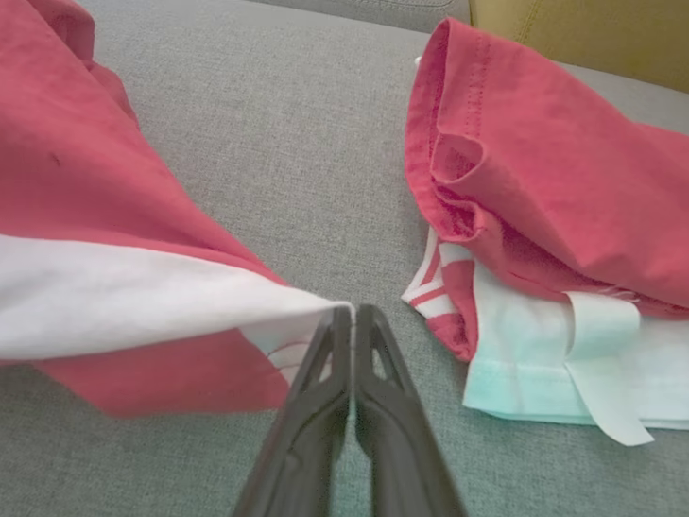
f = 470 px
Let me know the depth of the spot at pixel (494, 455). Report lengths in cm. 15.5 cm
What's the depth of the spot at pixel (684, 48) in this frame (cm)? 46.3 cm
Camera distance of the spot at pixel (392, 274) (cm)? 19.3 cm
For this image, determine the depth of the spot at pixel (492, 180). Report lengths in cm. 15.4 cm
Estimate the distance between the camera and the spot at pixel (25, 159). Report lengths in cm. 12.8 cm
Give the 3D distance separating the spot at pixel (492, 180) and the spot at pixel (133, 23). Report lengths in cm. 27.6 cm
